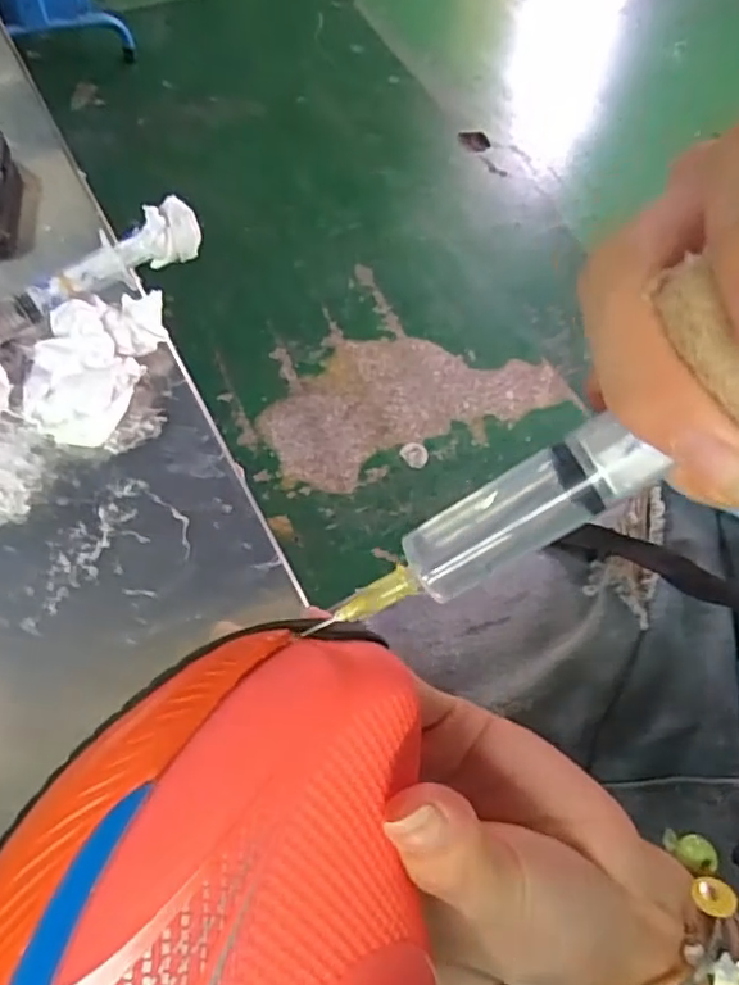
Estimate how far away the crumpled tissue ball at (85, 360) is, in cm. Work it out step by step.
Edges: (153, 291), (71, 446)
Actual span ≈ 7.9 cm
Span in pixels = √((153 - 71)² + (446 - 291)²) = 175 px
Focal length ≈ 740 px
Distance from the camera = focal length × actual span / span in pixels = 740 × 7.9 / 175 = 33.4 cm
